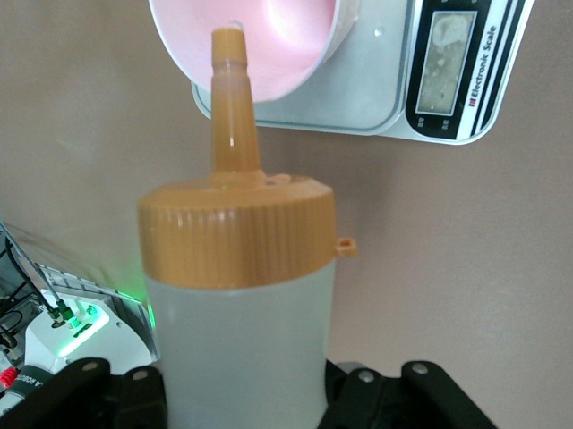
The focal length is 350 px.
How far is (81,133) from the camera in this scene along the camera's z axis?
14.63 inches

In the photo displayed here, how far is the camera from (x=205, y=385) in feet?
0.301

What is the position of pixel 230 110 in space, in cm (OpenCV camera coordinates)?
(-1.9, -3.4, 11.1)

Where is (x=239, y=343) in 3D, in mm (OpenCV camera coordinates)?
(-12, 32, 88)

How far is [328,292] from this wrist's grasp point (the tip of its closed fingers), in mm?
143

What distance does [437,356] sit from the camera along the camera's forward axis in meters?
0.339

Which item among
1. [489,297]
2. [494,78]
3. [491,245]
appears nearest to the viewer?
[494,78]

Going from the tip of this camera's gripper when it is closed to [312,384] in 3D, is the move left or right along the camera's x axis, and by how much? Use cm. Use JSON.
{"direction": "right", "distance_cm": 1.8}

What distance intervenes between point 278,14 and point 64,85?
25.8 centimetres

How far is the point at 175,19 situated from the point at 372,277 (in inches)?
10.18

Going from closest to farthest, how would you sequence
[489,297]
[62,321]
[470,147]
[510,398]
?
[470,147] → [489,297] → [510,398] → [62,321]

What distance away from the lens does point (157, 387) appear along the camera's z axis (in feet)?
0.347

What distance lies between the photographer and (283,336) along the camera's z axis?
9.4 cm

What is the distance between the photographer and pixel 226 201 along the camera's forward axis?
0.266 ft

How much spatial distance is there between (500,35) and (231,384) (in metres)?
0.210

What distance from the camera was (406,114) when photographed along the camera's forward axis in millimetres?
218

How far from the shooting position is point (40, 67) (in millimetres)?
344

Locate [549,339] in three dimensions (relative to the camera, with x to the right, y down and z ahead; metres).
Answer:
(0.214, 0.102, 0.282)

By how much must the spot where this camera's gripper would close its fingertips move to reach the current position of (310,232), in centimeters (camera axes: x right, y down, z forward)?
(2.4, -4.9, 4.8)

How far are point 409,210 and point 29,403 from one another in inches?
9.83

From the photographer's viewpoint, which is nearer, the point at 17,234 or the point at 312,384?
the point at 312,384

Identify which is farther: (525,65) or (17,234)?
(17,234)

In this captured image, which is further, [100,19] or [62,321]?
[62,321]

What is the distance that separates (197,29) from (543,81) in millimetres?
195

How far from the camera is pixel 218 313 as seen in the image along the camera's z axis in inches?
3.29

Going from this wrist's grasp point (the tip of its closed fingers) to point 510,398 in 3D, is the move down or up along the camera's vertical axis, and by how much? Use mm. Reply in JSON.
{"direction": "down", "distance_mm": 116}

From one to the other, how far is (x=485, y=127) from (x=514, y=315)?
0.561 feet
